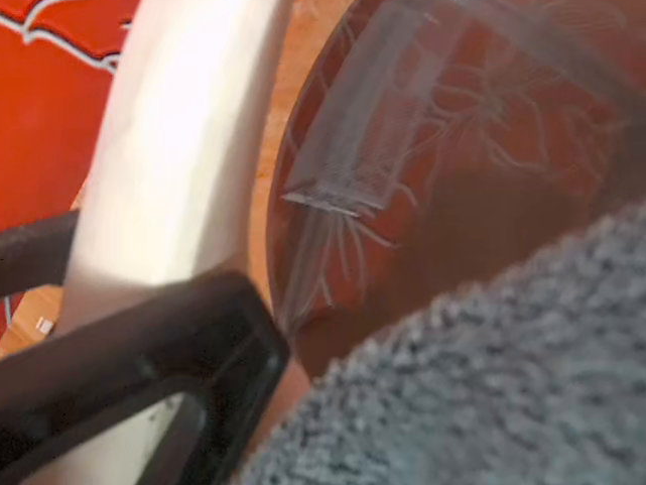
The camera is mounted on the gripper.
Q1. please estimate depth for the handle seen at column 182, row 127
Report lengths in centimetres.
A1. About 9.1 centimetres.

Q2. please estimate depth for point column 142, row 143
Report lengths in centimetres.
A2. About 9.1 centimetres.

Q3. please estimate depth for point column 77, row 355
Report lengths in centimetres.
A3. About 7.5 centimetres.

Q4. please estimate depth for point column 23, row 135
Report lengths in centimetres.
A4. About 59.2 centimetres.

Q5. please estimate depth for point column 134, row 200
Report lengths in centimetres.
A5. About 8.9 centimetres.

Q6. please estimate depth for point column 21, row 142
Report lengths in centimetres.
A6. About 59.3 centimetres.

